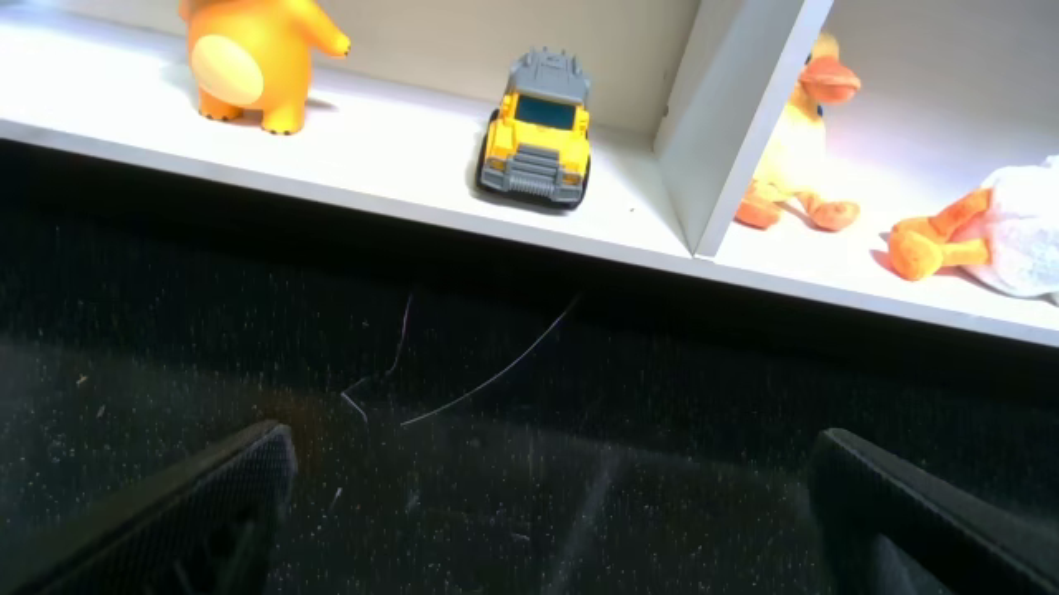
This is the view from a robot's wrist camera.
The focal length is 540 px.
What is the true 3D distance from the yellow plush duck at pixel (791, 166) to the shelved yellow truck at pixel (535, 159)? 18.1 centimetres
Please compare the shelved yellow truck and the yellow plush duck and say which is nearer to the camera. the shelved yellow truck
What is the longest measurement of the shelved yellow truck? 8.4 centimetres
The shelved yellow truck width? 5.3 centimetres
